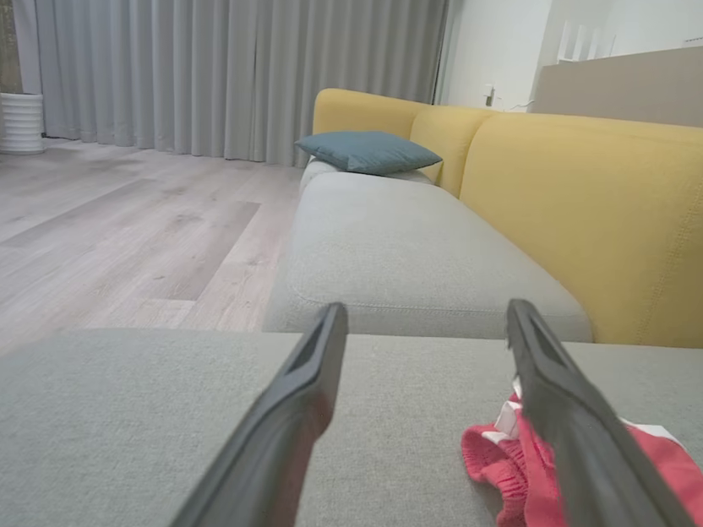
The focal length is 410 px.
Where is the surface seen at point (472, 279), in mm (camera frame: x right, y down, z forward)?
(213, 27, 705)

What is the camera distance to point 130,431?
0.32m

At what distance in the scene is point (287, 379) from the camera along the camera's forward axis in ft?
0.27

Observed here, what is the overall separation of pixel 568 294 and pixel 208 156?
3.45 meters

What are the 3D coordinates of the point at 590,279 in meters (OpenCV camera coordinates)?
(0.468, 0.031, 0.748)

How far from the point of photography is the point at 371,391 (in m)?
0.37

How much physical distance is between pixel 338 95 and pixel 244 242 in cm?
150.1

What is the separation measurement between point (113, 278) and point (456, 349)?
125.8cm

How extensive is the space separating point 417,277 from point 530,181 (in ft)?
1.85

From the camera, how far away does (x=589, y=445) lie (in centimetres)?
6.0

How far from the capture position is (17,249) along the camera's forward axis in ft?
5.00

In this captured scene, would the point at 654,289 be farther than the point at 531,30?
No

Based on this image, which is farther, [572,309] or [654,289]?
[572,309]

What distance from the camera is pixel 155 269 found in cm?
148.1

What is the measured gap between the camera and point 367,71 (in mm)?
3497

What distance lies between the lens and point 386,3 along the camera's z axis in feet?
10.91

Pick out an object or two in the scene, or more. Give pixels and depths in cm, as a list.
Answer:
- teal pillow (367, 151): 170.1 cm
- yellow backrest (644, 209): 62.9 cm

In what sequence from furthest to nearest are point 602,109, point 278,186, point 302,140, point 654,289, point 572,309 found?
point 278,186 → point 302,140 → point 602,109 → point 572,309 → point 654,289
